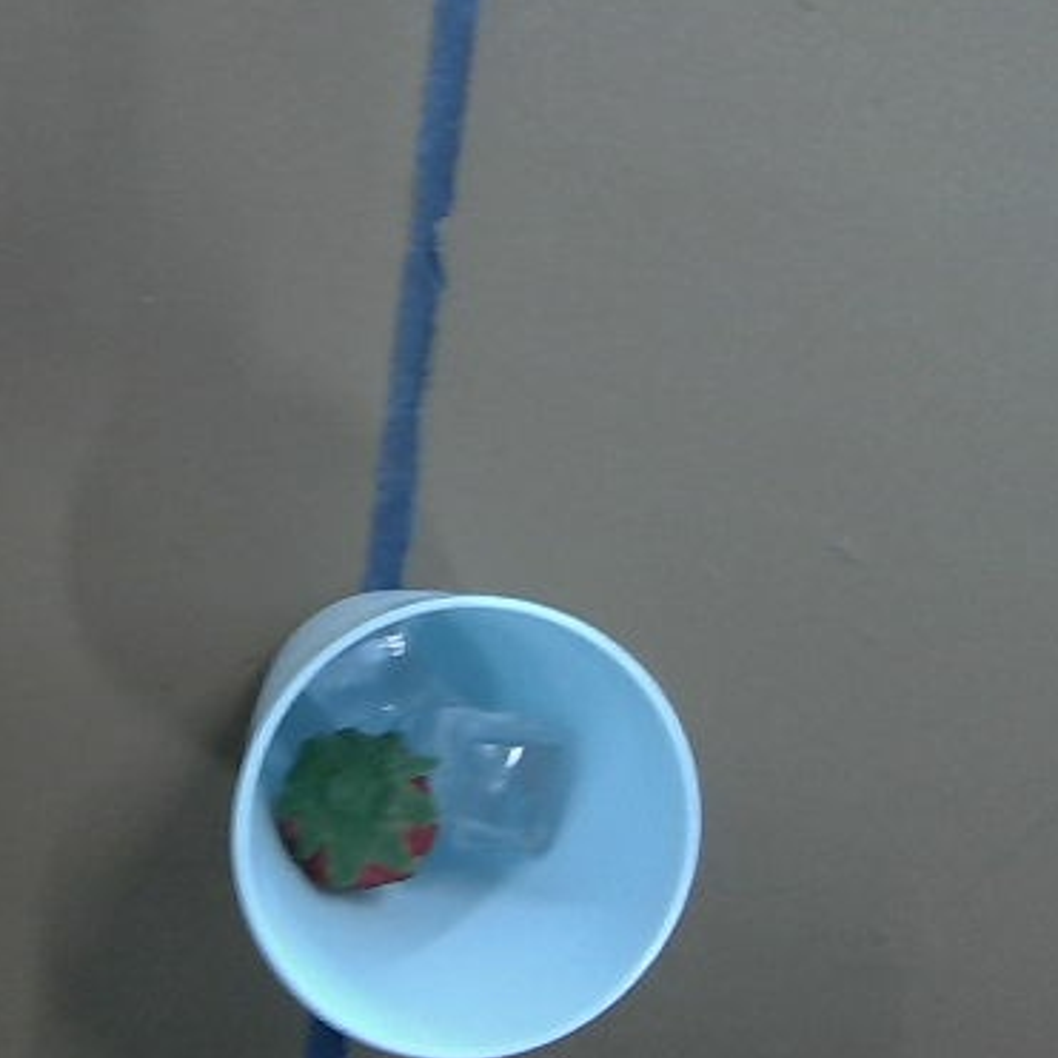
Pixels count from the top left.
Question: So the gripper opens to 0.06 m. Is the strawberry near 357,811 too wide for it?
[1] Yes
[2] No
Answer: 2

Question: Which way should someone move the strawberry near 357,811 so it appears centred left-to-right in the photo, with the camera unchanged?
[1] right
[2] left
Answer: 1

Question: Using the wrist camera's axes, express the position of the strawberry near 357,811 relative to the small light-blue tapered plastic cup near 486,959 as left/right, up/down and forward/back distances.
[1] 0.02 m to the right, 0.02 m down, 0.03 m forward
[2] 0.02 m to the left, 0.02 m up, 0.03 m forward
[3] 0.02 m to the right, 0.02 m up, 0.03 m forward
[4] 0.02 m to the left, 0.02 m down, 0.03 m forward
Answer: 2

